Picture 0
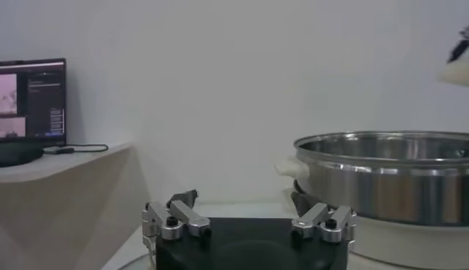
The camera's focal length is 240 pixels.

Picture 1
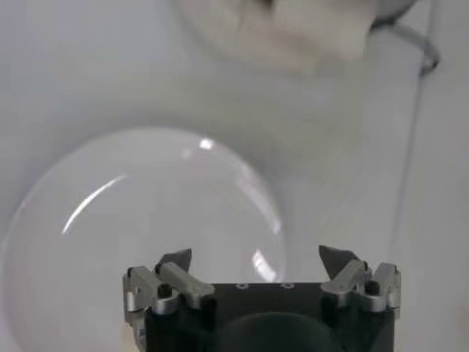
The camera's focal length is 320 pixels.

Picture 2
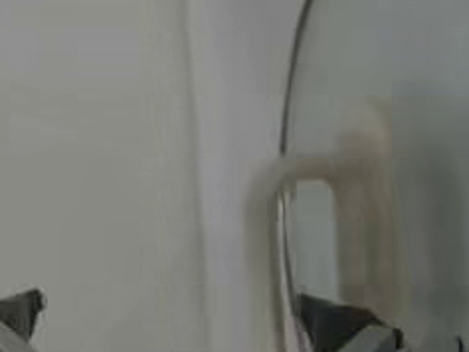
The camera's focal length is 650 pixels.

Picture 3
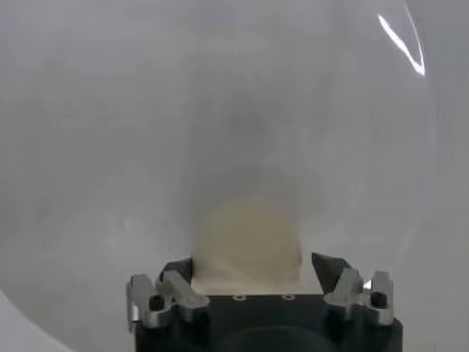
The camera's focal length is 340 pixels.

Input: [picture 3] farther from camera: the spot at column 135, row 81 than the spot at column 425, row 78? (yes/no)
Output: No
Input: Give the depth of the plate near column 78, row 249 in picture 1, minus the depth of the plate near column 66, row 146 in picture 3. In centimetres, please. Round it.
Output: 14
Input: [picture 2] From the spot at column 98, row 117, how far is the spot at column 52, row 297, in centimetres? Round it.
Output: 16
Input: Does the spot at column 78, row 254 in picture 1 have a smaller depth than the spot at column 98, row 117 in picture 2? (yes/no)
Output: Yes
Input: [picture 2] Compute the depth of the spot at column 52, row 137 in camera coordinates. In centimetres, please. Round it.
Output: 55
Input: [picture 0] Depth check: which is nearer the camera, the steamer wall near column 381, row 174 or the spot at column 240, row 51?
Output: steamer wall near column 381, row 174
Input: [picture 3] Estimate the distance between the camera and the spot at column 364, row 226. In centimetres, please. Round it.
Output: 27
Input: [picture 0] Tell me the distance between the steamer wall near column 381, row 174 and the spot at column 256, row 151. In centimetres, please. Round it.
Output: 45
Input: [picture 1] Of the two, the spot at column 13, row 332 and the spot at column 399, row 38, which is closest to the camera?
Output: spot at column 13, row 332
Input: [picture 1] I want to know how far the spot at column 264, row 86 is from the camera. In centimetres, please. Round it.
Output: 43
